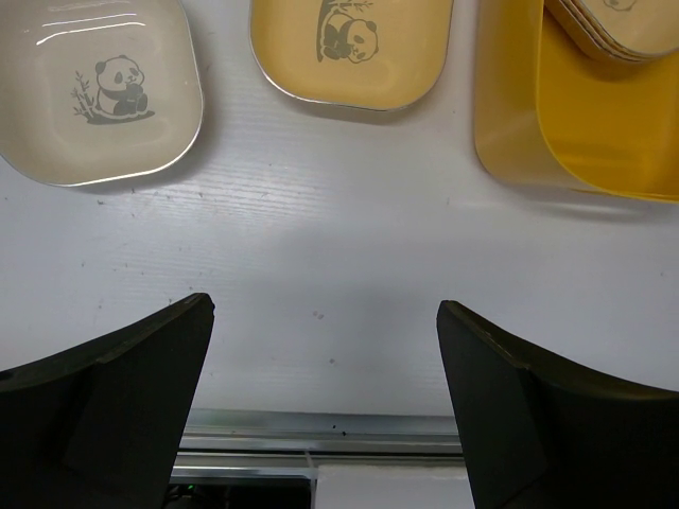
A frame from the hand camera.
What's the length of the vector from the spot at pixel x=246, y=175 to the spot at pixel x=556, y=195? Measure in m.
0.260 m.
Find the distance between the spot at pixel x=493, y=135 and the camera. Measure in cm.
29.5 cm.
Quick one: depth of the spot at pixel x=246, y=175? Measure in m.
0.326 m.
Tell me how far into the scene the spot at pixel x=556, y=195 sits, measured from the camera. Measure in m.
0.354 m.
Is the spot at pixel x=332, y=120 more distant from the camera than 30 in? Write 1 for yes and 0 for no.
0
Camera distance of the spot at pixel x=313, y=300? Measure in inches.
13.4 in.
